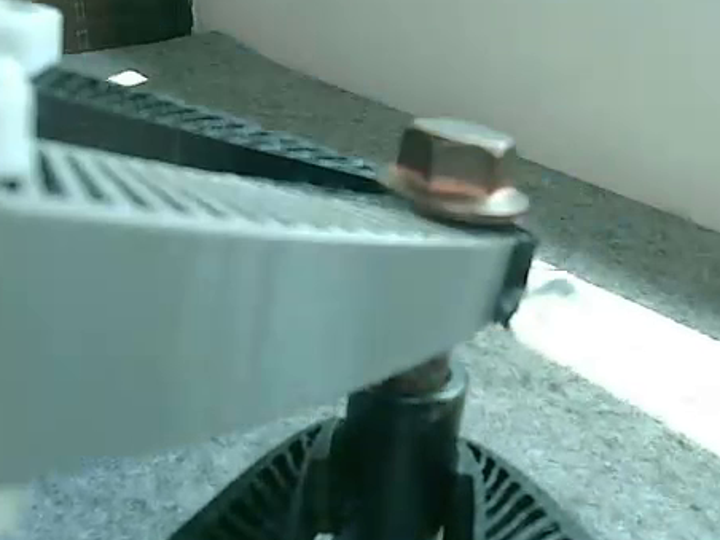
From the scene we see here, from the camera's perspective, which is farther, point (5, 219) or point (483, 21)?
point (483, 21)

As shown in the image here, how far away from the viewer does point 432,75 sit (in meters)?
0.58

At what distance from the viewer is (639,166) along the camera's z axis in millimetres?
483

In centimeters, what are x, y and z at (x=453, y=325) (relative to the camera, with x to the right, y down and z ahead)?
(1.1, 0.6, 8.3)

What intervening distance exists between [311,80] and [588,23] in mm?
269

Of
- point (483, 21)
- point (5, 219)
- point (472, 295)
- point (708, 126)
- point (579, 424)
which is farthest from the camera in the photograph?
point (483, 21)

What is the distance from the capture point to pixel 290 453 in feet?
0.37

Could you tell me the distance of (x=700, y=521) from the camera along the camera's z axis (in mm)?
256

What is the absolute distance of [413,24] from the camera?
57.9 centimetres

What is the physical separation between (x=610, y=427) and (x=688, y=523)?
0.173 feet

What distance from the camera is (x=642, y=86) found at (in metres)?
0.46

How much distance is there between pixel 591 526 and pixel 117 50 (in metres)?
0.62

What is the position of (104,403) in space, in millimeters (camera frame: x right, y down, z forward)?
(-17, 9, 49)

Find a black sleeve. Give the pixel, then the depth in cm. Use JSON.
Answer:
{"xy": [391, 477], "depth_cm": 10.6}

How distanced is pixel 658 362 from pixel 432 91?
32.6 cm

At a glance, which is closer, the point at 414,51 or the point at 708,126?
the point at 708,126

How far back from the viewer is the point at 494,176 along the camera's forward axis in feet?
0.32

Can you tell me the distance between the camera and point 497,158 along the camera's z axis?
97 millimetres
